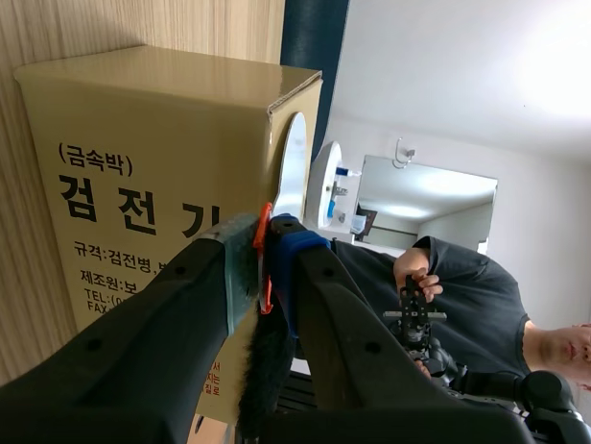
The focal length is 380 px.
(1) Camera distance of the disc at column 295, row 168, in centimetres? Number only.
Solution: 16.1
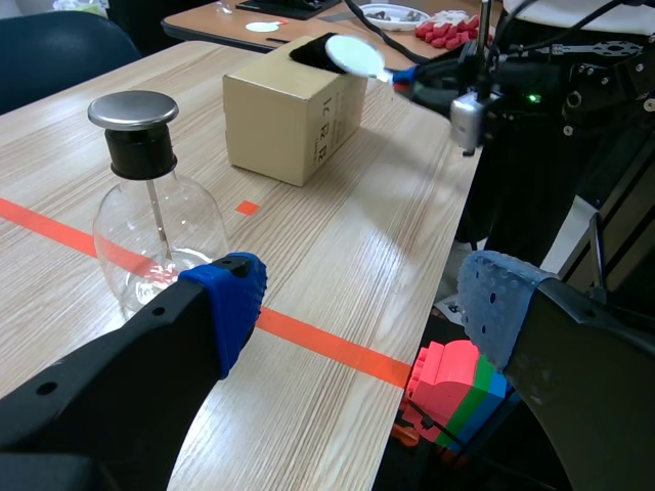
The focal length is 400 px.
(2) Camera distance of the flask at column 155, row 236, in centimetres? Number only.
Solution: 26.5
